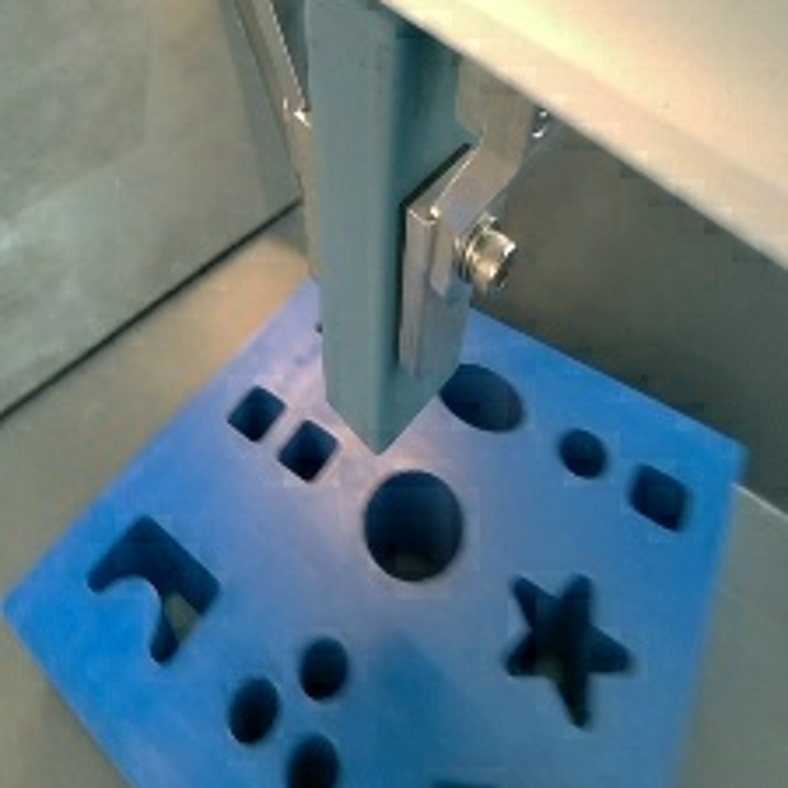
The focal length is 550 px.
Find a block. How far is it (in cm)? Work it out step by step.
Position in the image: (488, 628)
Endpoints: (70, 528), (697, 657)
Apparent size = sqrt((697 - 70)**2 + (657 - 528)**2) = 640 px
Physical size ~ 25.0 cm
Depth = focal length * physical size / apparent size = 550 * 25.0 / 640 = 21.5 cm
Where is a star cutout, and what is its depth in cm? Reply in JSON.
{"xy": [562, 642], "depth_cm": 22.5}
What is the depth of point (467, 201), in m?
0.113
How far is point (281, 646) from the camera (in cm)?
20.1
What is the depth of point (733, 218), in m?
0.062
